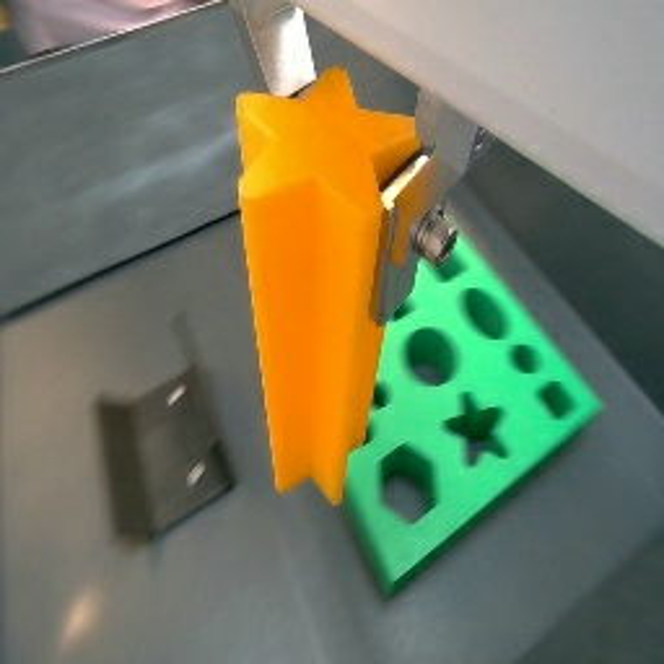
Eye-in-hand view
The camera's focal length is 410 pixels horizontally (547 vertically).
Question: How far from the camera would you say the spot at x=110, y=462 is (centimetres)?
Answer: 37.9

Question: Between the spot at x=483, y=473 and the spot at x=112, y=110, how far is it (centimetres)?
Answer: 55.0

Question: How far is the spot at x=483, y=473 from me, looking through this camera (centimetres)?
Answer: 34.3

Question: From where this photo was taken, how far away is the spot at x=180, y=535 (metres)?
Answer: 0.379

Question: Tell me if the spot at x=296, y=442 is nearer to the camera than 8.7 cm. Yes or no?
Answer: No

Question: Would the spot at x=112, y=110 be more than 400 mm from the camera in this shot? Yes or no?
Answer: Yes

